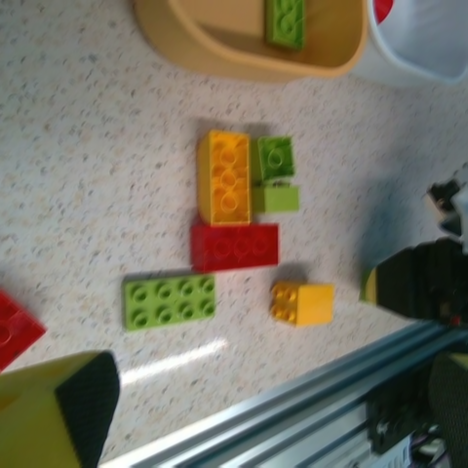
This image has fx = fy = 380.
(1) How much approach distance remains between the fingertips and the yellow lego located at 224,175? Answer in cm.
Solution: Moving straight along its axis, the tool tip reaches the level of the yellow lego located at 224,175 after 19 cm.
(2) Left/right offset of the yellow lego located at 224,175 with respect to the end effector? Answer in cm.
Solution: Compared with the fingertips, the yellow lego located at 224,175 sits off to the side by 4 cm to the left.
